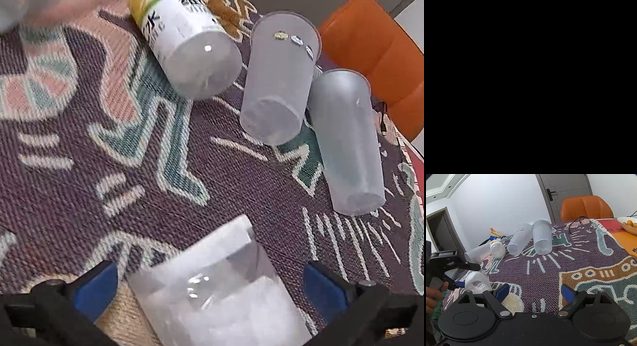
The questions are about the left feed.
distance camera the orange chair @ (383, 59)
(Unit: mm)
792
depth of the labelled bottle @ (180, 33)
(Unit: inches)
9.0
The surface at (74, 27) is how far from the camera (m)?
0.237
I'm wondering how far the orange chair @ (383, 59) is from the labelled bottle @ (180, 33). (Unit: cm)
78.5
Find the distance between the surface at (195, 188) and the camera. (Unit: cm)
22.7
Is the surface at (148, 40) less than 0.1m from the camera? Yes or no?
no
